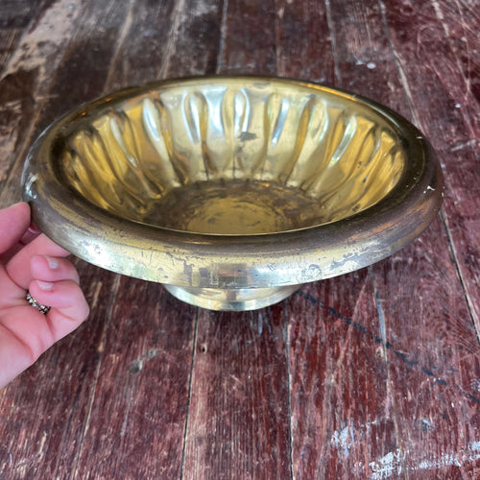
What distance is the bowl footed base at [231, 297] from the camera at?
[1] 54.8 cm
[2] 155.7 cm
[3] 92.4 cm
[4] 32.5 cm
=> 1
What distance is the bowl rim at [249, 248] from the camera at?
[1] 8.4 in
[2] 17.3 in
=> 2
